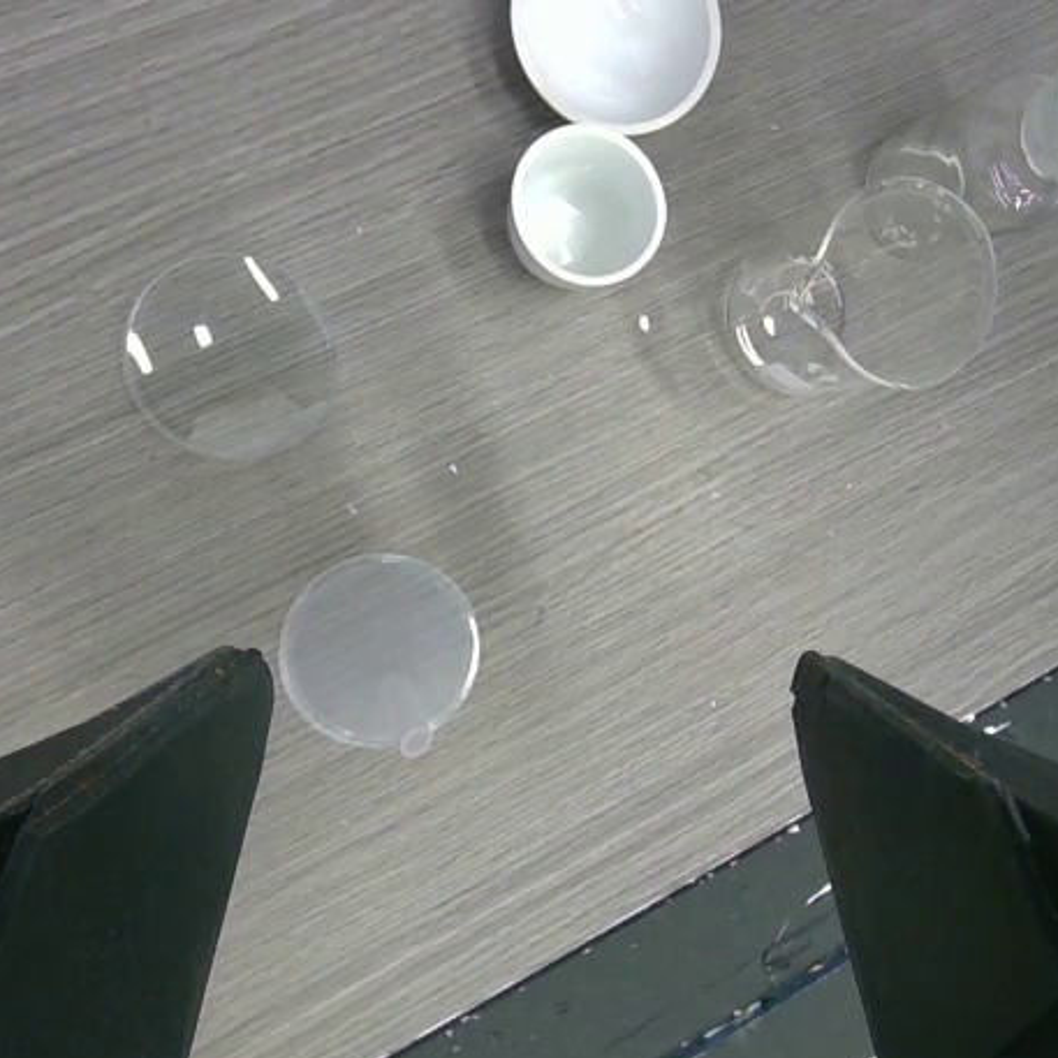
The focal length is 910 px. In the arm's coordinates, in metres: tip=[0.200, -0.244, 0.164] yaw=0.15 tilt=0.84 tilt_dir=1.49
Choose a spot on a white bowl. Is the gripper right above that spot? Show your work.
White bowl: pixel (628, 68)
Where the gripper would land: (417, 585)
Offset right in the image ≈ 0.064 m
Offset up in the image ≈ 0.160 m
Image right, in the arm's axes = (cos(yaw), sin(yaw)) = (cos(0.15), sin(0.15)) = (0.989, 0.149)
Image up, in the arm's axes = (-sin(yaw), cos(yaw)) = (-0.149, 0.989)
Move = offset right · image right + offset up · image up = 0.064 · (0.989, 0.149) + 0.160 · (-0.149, 0.989) = (0.039, 0.168) m
Target = tip + move = (0.200, -0.244) + (0.039, 0.168) = (0.239, -0.076) m
Distance to move = √(0.039² + 0.168²) = 0.172 m
Lined up (within 0.02 m)? 0.172 ≥ 0.02, so no
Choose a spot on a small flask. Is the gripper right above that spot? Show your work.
Small flask: pixel (1024, 140)
Where the gripper would land: (417, 585)
Offset right in the image ≈ 0.162 m
Offset up in the image ≈ 0.128 m
Image right, in the arm's axes = (cos(yaw), sin(yaw)) = (cos(0.15), sin(0.15)) = (0.989, 0.149)
Image up, in the arm's axes = (-sin(yaw), cos(yaw)) = (-0.149, 0.989)
Move = offset right · image right + offset up · image up = 0.162 · (0.989, 0.149) + 0.128 · (-0.149, 0.989) = (0.141, 0.151) m
Target = tip + move = (0.200, -0.244) + (0.141, 0.151) = (0.341, -0.093) m
Distance to move = √(0.141² + 0.151²) = 0.207 m
Lined up (within 0.02 m)? 0.207 ≥ 0.02, so no
